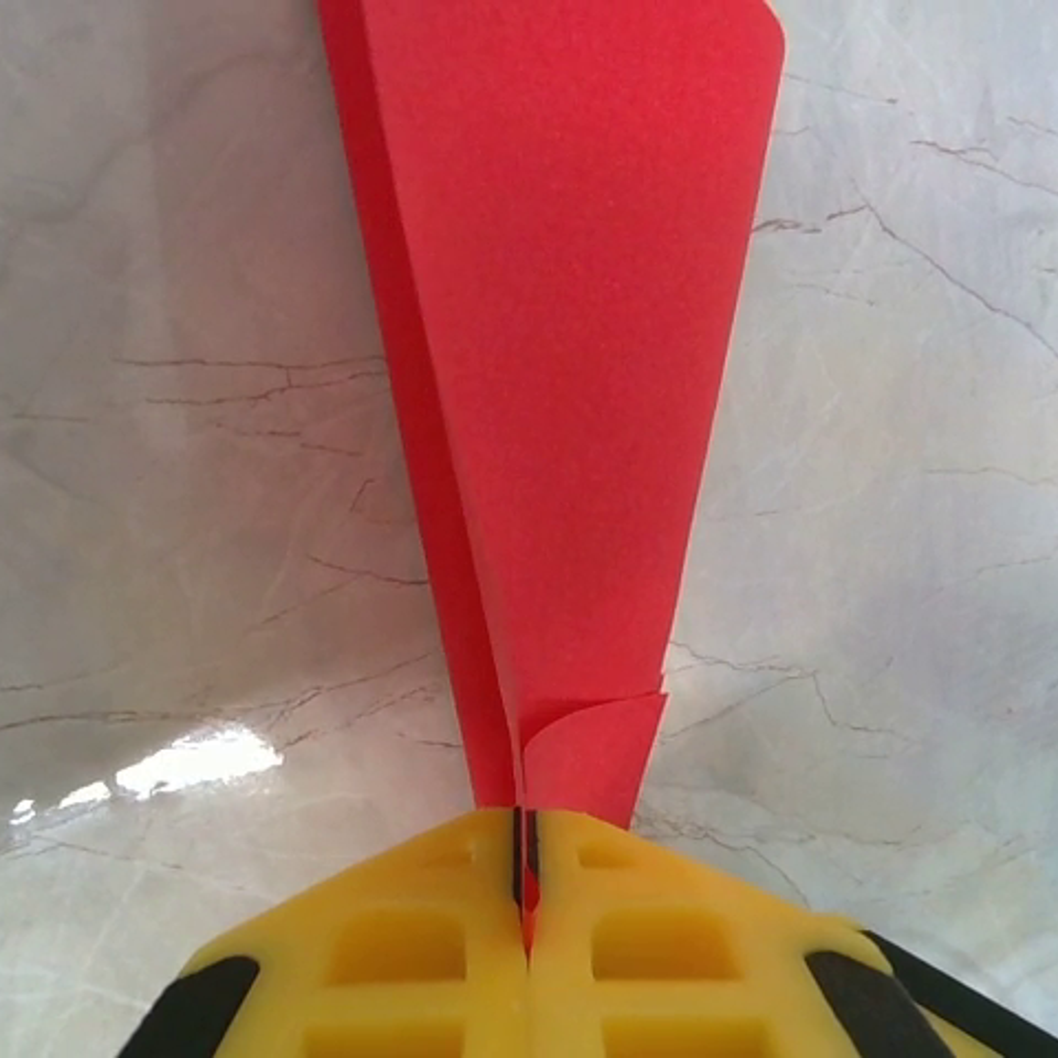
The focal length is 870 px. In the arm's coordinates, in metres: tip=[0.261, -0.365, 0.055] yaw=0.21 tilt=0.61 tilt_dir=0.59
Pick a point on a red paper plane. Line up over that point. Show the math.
Red paper plane: pixel (567, 331)
Going straight down, the gripper lands at: (384, 728)
Gap right in the picture ≈ 0.025 m
Gap up in the picture ≈ 0.055 m
Picture right, in the arm's axes = (cos(yaw), sin(yaw)) = (cos(0.21), sin(0.21)) = (0.978, 0.208)
Picture up, in the arm's axes = (-sin(yaw), cos(yaw)) = (-0.208, 0.978)
Move = gap right × picture right + gap up × picture up = 0.025 × (0.978, 0.208) + 0.055 × (-0.208, 0.978) = (0.013, 0.059) m
Goal = tip + move = (0.261, -0.365) + (0.013, 0.059) = (0.274, -0.306) m
Distance to move = √(0.013² + 0.059²) = 0.060 m
Lined up before moving (within 0.02 m)? 0.060 ≥ 0.02, so no
